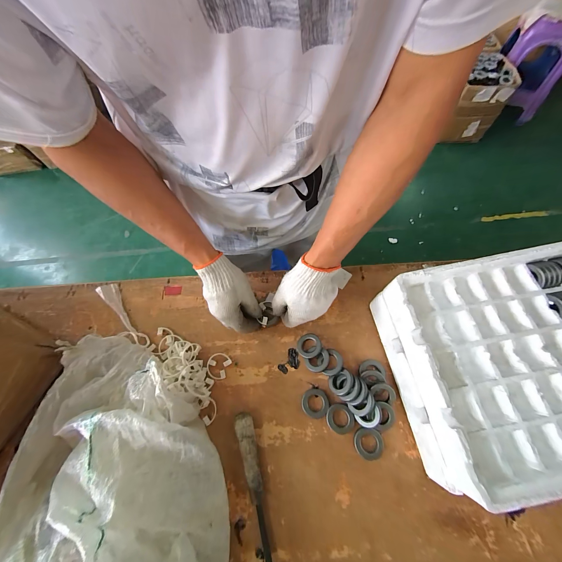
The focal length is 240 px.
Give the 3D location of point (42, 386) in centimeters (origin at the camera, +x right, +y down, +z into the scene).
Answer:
(-40.0, 17.7, 40.8)

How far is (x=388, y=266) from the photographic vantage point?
1.674 feet

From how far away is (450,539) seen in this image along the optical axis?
0.343 metres

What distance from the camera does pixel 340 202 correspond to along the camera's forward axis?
312mm

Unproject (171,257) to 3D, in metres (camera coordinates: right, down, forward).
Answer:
(-0.598, -0.127, 1.331)

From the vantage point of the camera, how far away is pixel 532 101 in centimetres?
161.0

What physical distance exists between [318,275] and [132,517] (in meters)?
0.382

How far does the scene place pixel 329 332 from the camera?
1.506 feet

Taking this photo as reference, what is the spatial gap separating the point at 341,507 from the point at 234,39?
0.558 metres

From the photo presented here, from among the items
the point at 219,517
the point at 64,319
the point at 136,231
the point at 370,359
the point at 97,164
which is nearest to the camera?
the point at 97,164

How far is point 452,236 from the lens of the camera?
1428 millimetres

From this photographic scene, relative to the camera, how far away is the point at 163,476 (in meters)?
0.321

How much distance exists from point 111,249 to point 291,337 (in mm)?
1410

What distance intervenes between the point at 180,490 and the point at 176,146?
440 millimetres

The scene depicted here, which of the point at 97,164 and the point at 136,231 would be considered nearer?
the point at 97,164

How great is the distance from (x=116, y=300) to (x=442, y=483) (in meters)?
0.613

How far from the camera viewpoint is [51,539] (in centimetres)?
32.0

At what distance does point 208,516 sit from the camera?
318mm

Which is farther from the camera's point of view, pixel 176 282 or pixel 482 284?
pixel 176 282

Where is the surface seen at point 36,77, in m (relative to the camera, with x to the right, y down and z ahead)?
(-0.201, -0.168, 0.201)

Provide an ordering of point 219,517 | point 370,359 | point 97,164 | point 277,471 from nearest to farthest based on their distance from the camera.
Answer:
point 97,164, point 219,517, point 277,471, point 370,359

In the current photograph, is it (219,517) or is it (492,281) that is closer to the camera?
(219,517)

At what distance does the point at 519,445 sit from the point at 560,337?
16.5cm
